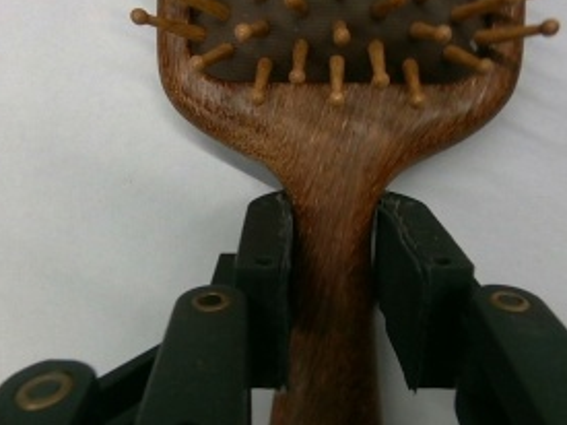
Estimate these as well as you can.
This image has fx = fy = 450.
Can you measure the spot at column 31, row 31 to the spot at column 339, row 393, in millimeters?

116 millimeters

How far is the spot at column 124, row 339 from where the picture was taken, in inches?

4.4 inches

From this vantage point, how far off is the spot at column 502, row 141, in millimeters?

110 millimeters

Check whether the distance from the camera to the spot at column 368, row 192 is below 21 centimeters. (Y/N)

Y

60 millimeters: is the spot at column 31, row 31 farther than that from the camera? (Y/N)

Y

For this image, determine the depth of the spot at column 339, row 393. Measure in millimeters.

85 millimeters

